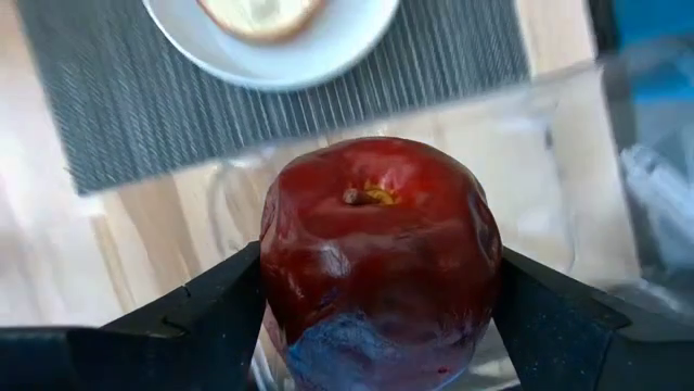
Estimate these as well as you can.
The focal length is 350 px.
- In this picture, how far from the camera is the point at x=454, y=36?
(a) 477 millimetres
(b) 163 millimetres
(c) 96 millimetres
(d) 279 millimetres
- (d) 279 millimetres
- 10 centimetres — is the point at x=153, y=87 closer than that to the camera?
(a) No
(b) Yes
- (a) No
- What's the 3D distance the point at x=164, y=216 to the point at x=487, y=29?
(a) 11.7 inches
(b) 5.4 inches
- (a) 11.7 inches
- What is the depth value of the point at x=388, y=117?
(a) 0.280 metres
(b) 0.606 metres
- (a) 0.280 metres
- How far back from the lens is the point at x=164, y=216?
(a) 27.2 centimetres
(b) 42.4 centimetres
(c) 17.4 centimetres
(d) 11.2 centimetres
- (a) 27.2 centimetres
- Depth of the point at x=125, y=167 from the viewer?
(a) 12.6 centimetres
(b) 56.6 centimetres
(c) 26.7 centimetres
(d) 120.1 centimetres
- (c) 26.7 centimetres
